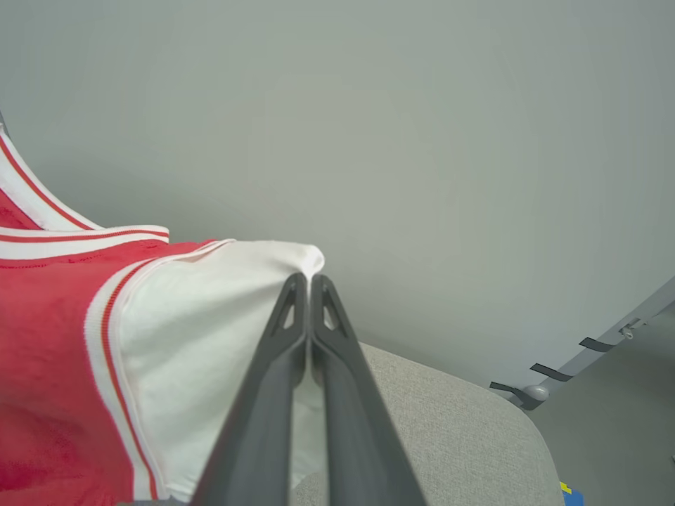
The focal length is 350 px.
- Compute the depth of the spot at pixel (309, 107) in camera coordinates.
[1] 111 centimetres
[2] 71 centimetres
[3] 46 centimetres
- 3
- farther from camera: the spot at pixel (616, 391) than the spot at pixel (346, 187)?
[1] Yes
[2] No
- 1
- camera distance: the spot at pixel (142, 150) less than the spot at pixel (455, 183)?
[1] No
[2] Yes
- 1
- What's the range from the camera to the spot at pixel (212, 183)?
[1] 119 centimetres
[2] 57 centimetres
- 2
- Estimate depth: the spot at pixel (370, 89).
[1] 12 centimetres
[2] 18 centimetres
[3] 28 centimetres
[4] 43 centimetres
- 4
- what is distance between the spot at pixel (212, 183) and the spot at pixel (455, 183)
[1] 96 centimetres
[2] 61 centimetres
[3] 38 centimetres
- 3
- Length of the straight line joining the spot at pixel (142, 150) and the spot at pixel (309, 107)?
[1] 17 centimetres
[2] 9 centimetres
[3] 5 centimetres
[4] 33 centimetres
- 4
